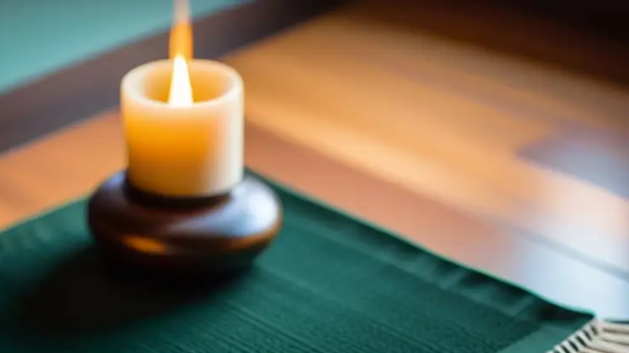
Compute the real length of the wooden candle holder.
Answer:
about 10.6 cm
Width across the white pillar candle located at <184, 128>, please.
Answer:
about 6.7 cm
